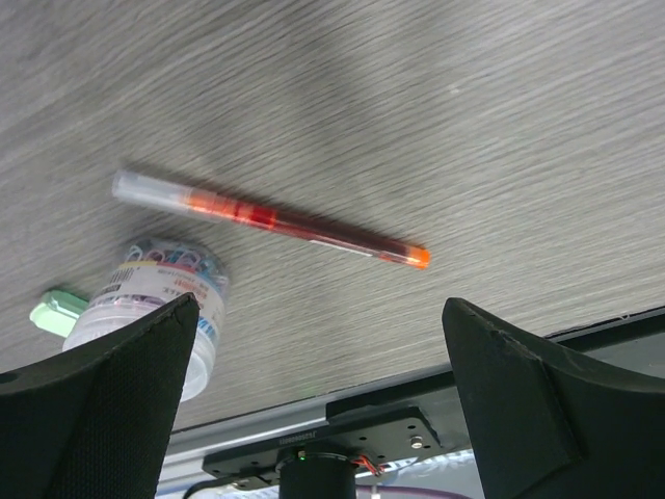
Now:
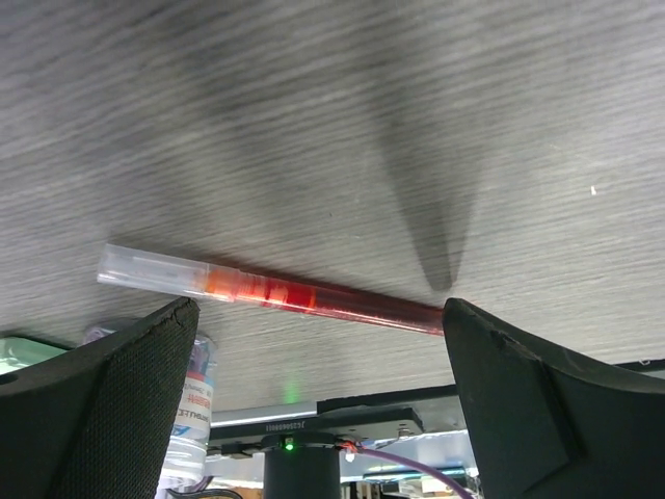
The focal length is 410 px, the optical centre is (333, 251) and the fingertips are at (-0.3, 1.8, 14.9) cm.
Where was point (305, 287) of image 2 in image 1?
[267, 210]
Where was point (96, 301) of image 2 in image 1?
[117, 246]
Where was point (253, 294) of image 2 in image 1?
[224, 212]
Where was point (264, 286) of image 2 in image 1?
[233, 206]
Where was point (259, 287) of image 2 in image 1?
[229, 206]
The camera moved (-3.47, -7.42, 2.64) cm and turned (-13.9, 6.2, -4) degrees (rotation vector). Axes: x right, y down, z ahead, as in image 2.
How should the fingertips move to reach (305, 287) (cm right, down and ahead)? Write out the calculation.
Match in image 1: (267, 210)
Lens distortion: small
Corrected for the turn = (267, 210) rotated by (13.9, -6.2, 4) degrees = (222, 96)
Disparity in y = 96 - 287 = -191 px
Pixels from centre = 96 - 251 = -155 px
Depth = (focal length * move down - pixels from centre * move ahead) / disparity = (410 * (-7.42) - (-155) * 2.64) / (-191) = (-3042.2 - (-409.2)) / (-191) = -2633 / (-191) = 13.8 cm
Right of the camera = (x - centre x) * depth / focal length = (305 - 333) * 13.8 / 410 = -0.9 cm
Down from the camera = (y - centre y) * depth / focal length = (287 - 251) * 13.8 / 410 = 1.2 cm
Offset = (right, down, depth) - fingertips = (-0.9, 1.2, 13.8) - (-0.3, 1.8, 14.9) = (-0.6, -0.6, -1.1) cm
If I closed now, would that point be between the fingertips? maybe
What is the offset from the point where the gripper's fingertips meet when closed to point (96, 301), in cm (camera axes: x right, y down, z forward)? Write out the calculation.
Match in image 1: (117, 246)
Lens distortion: small
Corrected for the turn = (117, 246) rotated by (13.9, -6.2, 4) degrees = (51, 122)
Disparity in y = 122 - 301 = -179 px
Pixels from centre = 122 - 251 = -129 px
Depth = (focal length * move down - pixels from centre * move ahead) / disparity = (410 * (-7.42) - (-129) * 2.64) / (-179) = (-3042.2 - (-340.56)) / (-179) = -2701.64 / (-179) = 15.1 cm
Right of the camera ~ -8.9 cm
Down from the camera ~ 1.9 cm
Offset = (right, down, depth) - fingertips = (-8.9, 1.9, 15.1) - (-0.3, 1.8, 14.9) = (-8.6, 0.1, 0.2) cm
If I closed now, would that point be between the fingertips? no
